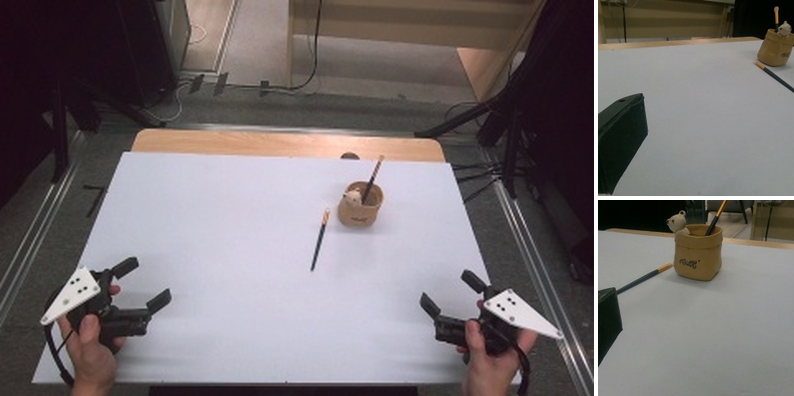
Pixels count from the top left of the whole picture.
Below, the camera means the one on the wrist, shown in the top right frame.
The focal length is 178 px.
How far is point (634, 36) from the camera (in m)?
1.487
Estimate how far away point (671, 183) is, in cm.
15.5
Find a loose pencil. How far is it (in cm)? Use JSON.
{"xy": [777, 77], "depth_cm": 37.6}
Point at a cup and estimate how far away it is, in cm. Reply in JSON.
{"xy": [777, 47], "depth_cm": 41.9}
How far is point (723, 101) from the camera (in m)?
0.275
